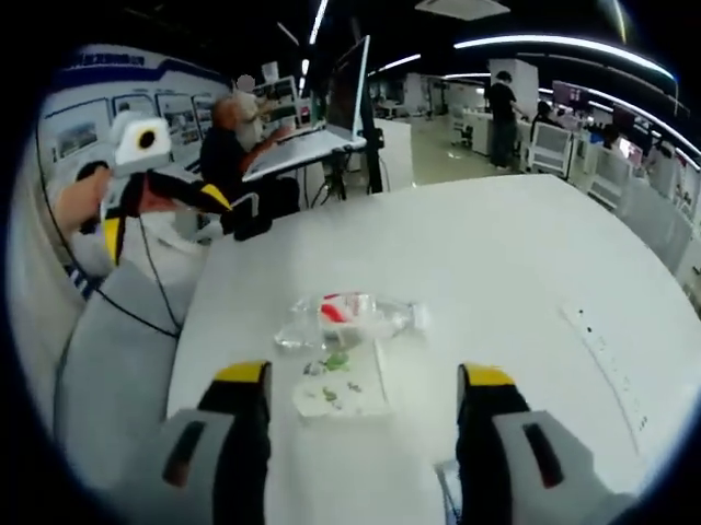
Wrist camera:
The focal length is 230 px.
- How far away from the viewer does the spot at pixel (377, 142) sit in centimetres?
- 56 centimetres
- The cup at (343, 382) is how far from the camera in centimetres?
- 16 centimetres
- The spot at pixel (398, 82): more than 200 centimetres from the lens or not?
- yes
- Let me know the depth of the spot at pixel (263, 79). Report lengths in centimetres.
- 307 centimetres
- How do the spot at pixel (447, 91) and the spot at pixel (236, 232) compare, which is closer to the camera?
- the spot at pixel (236, 232)
- If I'm looking through this camera, how far away is the spot at pixel (491, 288) in centimetres?
- 29 centimetres
- Find the distance between the spot at pixel (514, 126) and the camera. Report lengths in centimetres.
- 219 centimetres
